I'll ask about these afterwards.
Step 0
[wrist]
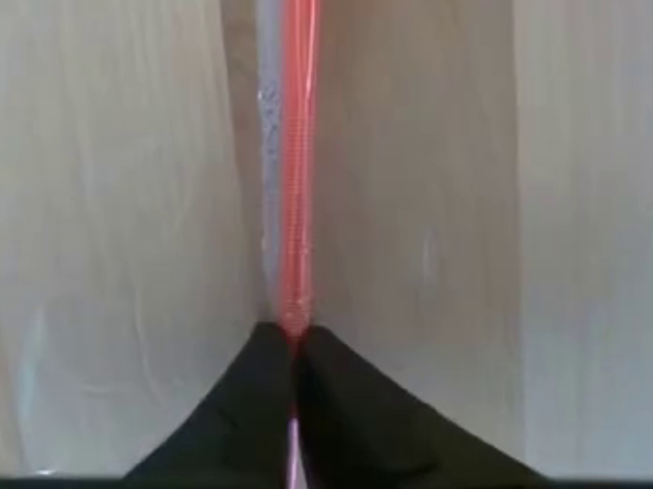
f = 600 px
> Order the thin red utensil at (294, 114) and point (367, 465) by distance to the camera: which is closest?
point (367, 465)
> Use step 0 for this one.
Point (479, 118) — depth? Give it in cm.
10.7 centimeters
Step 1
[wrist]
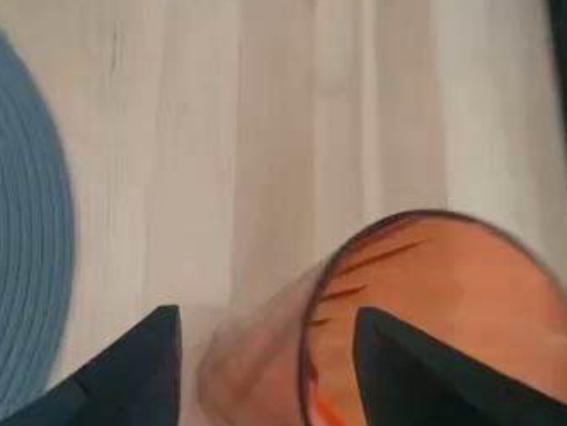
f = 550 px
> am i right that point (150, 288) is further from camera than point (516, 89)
no
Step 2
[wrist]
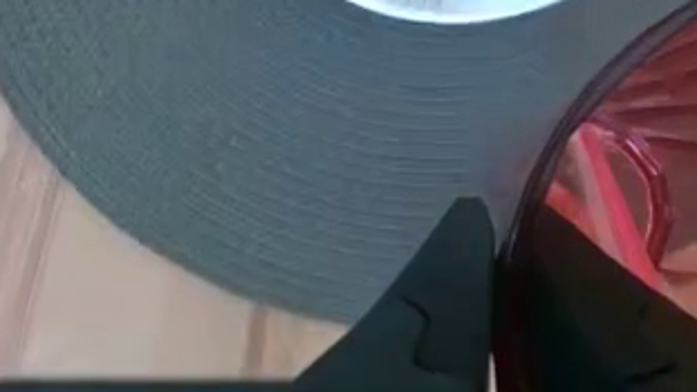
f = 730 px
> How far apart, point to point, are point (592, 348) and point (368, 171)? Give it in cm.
23.8 centimeters
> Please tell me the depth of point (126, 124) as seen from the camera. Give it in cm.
31.0 centimeters
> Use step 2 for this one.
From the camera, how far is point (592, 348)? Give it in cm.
6.3 centimeters
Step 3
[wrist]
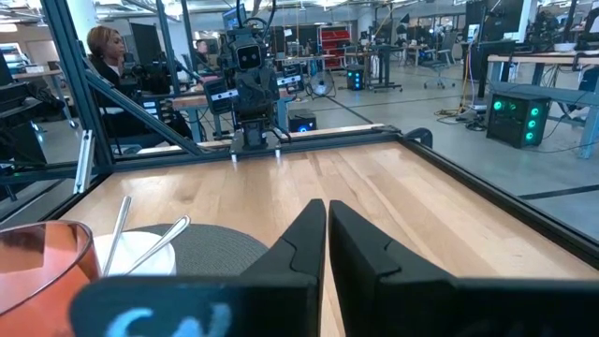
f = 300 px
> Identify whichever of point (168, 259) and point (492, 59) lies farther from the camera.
point (492, 59)
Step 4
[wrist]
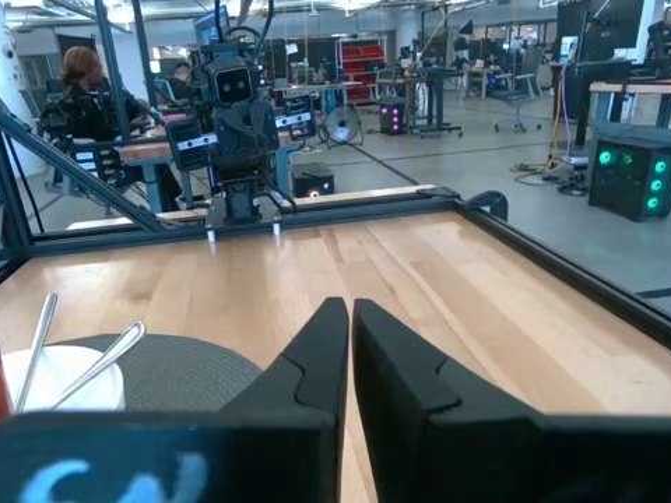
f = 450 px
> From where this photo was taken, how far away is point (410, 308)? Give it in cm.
51.0 centimeters
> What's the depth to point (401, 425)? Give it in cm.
6.8 centimeters
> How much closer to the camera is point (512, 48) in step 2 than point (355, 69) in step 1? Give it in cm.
15.1 centimeters
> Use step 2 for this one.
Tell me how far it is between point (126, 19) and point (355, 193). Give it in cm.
11.9 centimeters
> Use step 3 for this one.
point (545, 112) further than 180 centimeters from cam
yes
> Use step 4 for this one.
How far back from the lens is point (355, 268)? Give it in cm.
60.5 centimeters
